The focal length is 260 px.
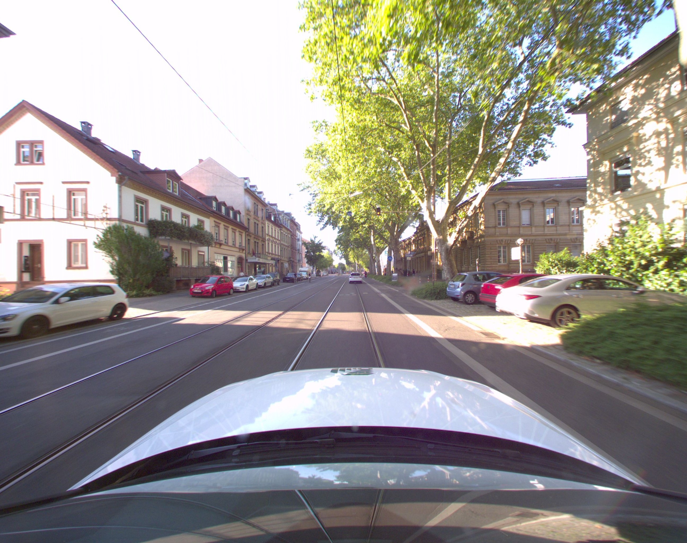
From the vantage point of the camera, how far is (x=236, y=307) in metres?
11.6

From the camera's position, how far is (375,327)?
23.1 ft

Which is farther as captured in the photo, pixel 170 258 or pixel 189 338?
pixel 170 258

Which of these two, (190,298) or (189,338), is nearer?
(189,338)

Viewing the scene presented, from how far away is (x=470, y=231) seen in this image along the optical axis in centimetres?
3255

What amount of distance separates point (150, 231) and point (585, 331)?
2531 cm

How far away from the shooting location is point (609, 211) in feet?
53.3

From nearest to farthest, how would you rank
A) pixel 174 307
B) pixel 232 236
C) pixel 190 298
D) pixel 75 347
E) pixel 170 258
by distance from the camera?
pixel 75 347 → pixel 174 307 → pixel 190 298 → pixel 170 258 → pixel 232 236

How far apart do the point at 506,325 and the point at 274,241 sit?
175 ft

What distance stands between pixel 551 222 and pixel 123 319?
4515cm

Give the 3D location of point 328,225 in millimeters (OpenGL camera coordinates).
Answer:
(-2899, 6280, -37057)

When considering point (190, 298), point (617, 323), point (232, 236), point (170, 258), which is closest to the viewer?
point (617, 323)

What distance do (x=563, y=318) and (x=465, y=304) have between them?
490cm

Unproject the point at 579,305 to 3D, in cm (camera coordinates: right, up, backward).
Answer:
(594, -91, -660)

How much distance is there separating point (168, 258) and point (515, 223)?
115ft

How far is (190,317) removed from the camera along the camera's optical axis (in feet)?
31.2

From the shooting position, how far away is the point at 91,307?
8981 mm

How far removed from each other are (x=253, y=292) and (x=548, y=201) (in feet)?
109

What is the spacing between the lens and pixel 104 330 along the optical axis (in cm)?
803

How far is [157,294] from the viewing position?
18.6 m

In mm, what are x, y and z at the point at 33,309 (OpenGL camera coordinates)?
(-9056, -1111, -7399)

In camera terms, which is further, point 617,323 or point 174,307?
point 174,307

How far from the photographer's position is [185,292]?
21.4 m
